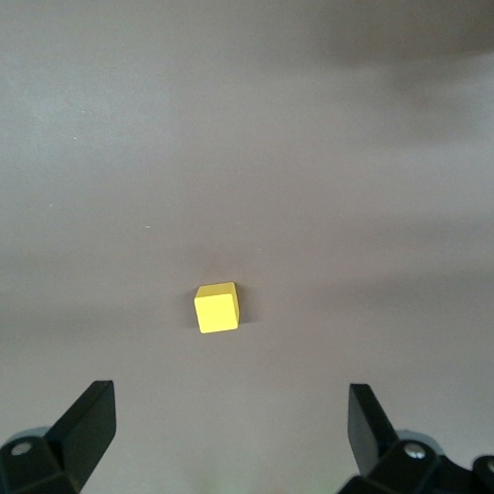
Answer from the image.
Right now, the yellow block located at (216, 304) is 33.6 centimeters from the gripper tips.
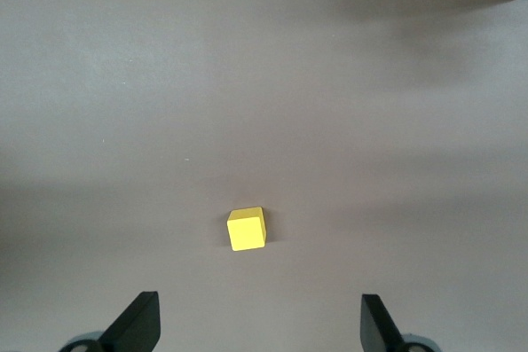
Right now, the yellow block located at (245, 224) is 33.6 centimeters from the gripper tips.
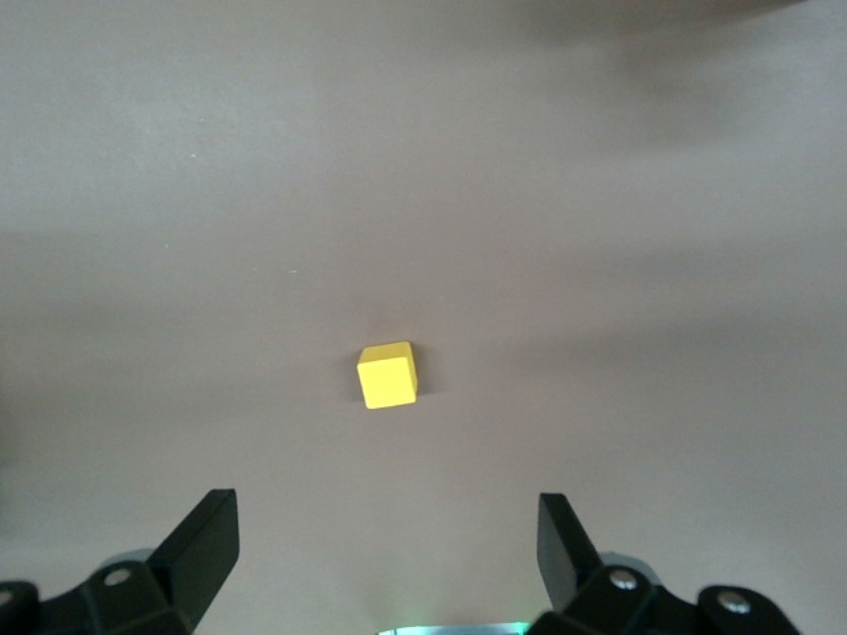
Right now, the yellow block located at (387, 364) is 32.4 centimeters from the gripper tips.
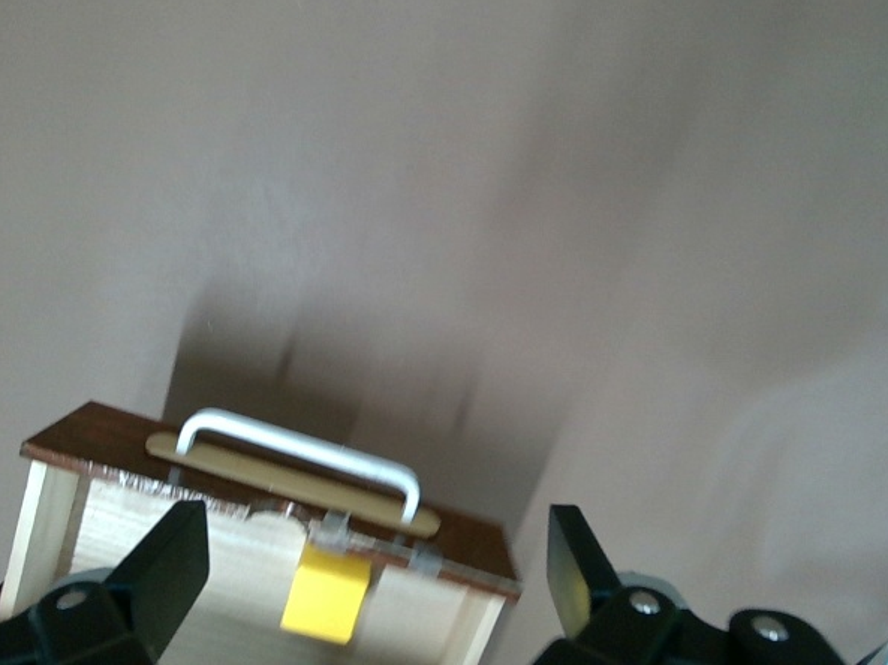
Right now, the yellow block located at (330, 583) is 27.0 centimeters from the gripper tips.
